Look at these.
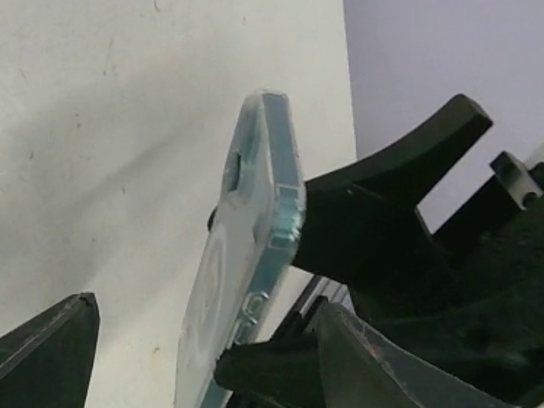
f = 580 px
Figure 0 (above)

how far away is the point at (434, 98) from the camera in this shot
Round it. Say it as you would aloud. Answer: seventy centimetres
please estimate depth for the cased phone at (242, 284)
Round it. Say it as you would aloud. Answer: seventeen centimetres
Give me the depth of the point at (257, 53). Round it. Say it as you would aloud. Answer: forty-eight centimetres
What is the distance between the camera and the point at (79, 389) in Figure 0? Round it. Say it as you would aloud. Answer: thirteen centimetres
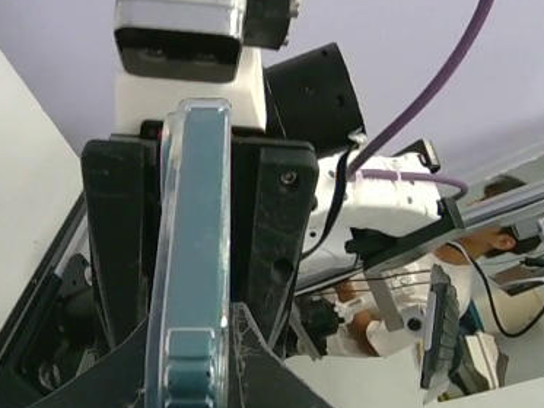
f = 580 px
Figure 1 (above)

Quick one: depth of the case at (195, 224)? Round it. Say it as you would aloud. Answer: ten centimetres
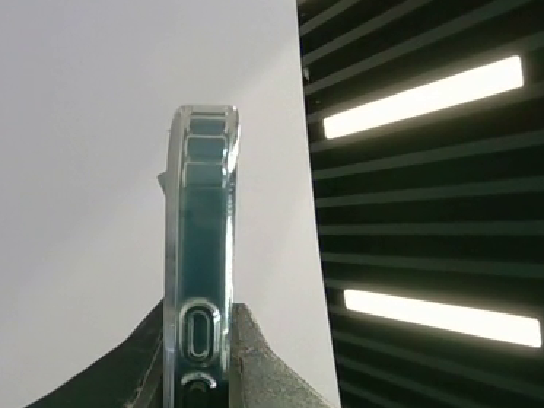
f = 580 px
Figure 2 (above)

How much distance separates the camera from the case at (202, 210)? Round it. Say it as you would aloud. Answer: nine centimetres
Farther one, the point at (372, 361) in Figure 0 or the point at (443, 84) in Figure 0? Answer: the point at (443, 84) in Figure 0
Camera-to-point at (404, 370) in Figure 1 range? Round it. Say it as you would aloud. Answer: two hundred fifty centimetres
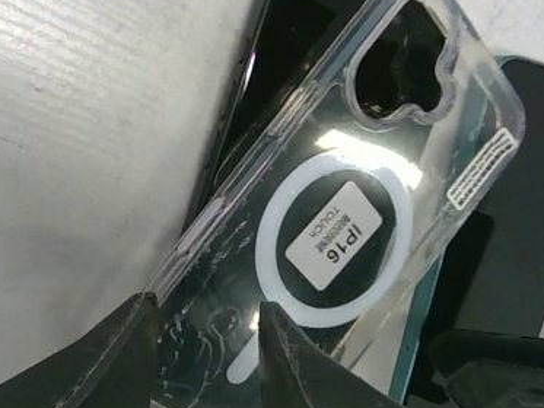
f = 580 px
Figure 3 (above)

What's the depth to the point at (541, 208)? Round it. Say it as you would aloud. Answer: twenty-four centimetres
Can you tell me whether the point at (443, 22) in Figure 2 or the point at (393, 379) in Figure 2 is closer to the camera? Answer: the point at (443, 22) in Figure 2
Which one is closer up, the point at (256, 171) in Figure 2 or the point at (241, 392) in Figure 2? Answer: the point at (241, 392) in Figure 2
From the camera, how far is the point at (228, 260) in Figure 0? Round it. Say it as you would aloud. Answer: twenty centimetres
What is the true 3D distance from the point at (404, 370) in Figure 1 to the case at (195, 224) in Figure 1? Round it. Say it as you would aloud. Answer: two hundred fifty-eight centimetres
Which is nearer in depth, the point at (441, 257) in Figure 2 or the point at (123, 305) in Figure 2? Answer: the point at (123, 305) in Figure 2
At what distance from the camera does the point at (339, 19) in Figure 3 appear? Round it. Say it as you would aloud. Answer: eighteen centimetres
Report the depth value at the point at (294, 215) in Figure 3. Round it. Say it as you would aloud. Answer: seventeen centimetres
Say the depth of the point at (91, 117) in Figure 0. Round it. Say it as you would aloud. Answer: thirty-two centimetres
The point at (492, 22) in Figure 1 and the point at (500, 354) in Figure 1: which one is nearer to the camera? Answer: the point at (492, 22) in Figure 1
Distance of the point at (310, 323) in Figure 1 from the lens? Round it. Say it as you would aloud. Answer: one hundred sixty-eight centimetres
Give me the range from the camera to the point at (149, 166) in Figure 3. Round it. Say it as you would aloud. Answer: sixteen centimetres
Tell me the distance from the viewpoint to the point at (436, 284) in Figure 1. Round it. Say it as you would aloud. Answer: eighty centimetres
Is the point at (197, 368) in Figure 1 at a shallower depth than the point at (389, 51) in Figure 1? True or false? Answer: true
